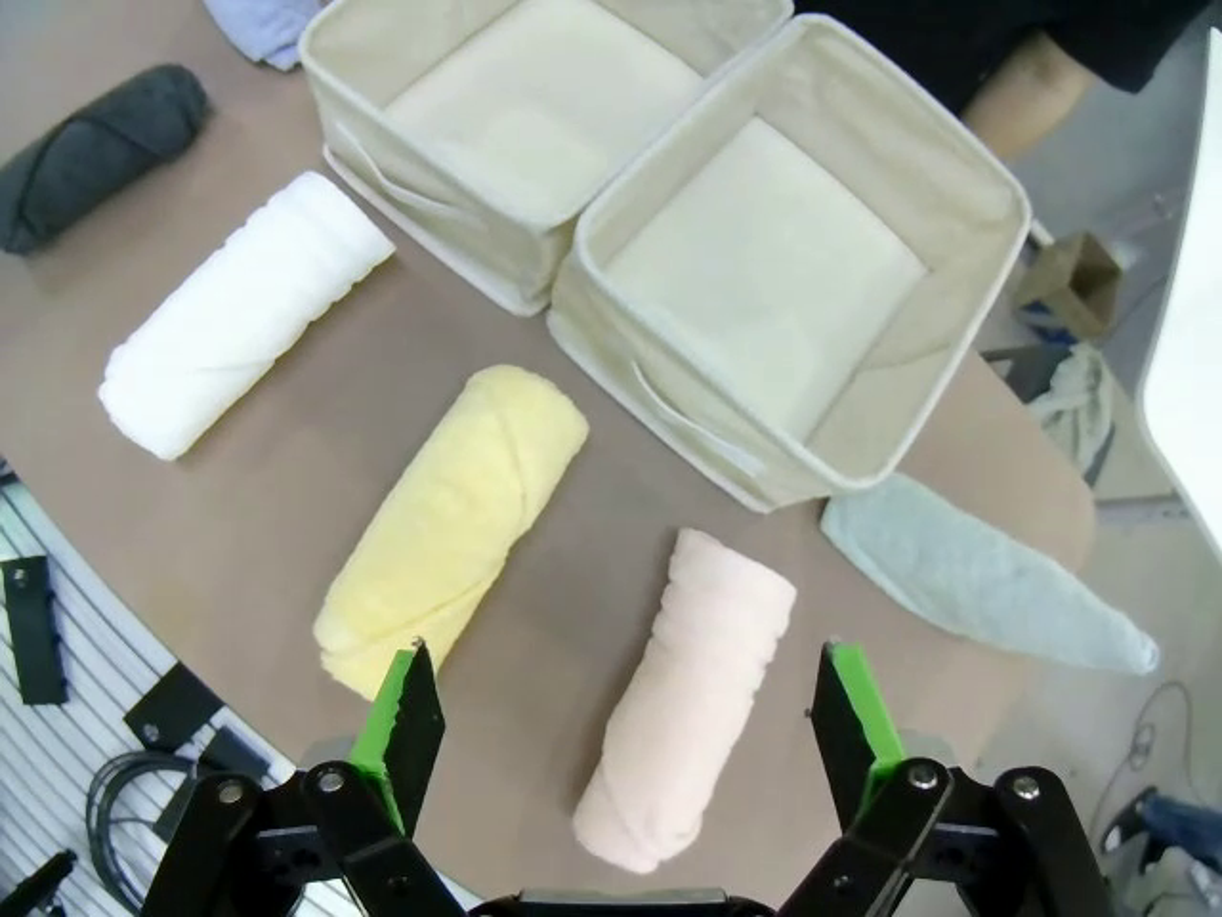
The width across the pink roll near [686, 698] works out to 0.082 meters.
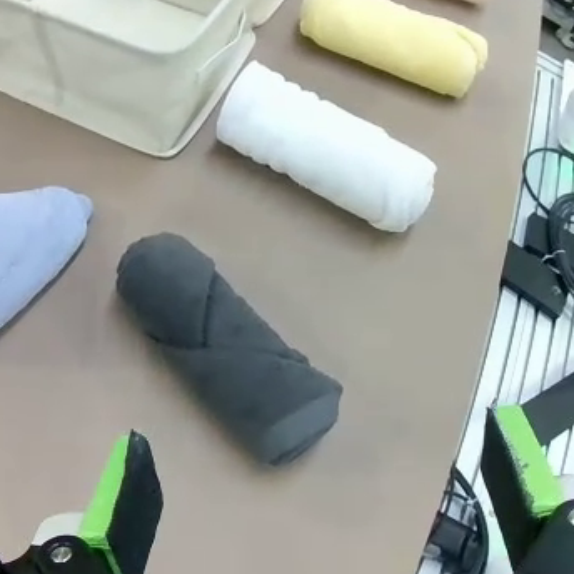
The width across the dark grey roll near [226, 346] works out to 0.073 meters.
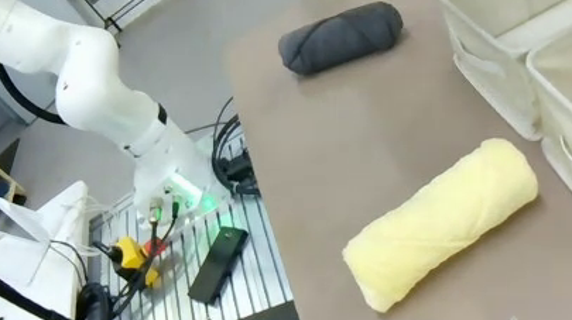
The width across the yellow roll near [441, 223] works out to 0.076 meters.
